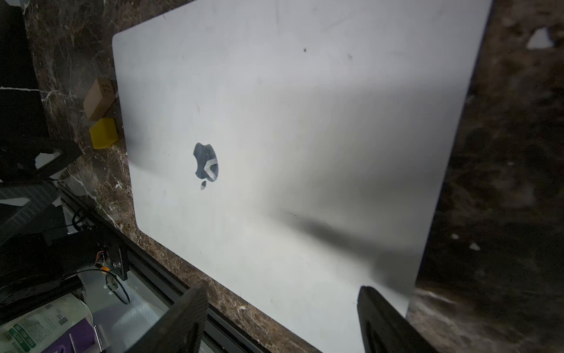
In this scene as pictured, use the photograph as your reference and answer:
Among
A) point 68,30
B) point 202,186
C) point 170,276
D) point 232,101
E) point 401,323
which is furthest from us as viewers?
point 68,30

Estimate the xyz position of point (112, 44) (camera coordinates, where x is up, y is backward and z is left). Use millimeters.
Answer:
(149, -230, 194)

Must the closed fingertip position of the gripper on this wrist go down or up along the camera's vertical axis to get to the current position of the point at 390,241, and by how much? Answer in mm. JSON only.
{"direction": "up", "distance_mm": 20}

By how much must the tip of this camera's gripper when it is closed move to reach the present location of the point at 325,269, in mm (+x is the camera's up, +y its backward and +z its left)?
(-4, -36, -30)

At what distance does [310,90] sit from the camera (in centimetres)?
10.9

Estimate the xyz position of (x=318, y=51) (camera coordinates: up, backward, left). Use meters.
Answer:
(0.064, -0.104, -0.021)

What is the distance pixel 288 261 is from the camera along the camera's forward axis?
14.3cm

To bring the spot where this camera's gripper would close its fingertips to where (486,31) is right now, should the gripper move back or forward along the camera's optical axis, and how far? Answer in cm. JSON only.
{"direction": "back", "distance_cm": 1.9}

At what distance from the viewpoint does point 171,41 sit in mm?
163

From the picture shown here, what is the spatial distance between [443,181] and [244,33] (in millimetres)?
135

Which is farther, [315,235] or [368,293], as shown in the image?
[315,235]

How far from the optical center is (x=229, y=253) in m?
0.177

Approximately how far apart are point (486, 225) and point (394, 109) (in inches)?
2.48

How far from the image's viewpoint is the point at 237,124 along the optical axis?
0.139 metres

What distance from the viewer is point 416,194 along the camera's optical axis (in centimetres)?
9.9

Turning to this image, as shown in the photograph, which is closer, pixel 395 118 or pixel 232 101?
pixel 395 118

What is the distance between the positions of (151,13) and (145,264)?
0.307 metres

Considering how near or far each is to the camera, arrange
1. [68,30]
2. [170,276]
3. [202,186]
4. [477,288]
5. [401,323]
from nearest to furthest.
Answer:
[401,323] < [477,288] < [202,186] < [170,276] < [68,30]

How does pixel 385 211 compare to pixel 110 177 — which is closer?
pixel 385 211

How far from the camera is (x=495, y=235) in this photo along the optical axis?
8.7 centimetres

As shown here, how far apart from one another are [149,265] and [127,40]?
0.280 metres

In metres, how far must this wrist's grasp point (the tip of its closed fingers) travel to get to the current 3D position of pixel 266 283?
0.071

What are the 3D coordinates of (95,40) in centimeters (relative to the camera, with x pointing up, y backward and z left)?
(17.5, -26.2, 24.4)

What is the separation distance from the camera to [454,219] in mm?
93

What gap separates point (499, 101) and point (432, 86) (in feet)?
0.079

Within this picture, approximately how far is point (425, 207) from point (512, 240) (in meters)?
0.032

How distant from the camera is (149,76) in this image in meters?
0.192
